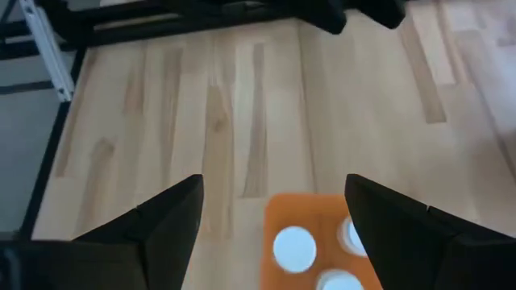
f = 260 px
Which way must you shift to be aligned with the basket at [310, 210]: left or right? The answer is right.
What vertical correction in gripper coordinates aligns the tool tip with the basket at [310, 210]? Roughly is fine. The gripper should go 0.12 m down.
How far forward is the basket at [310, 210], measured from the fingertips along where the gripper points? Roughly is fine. That'd be 0.16 m.
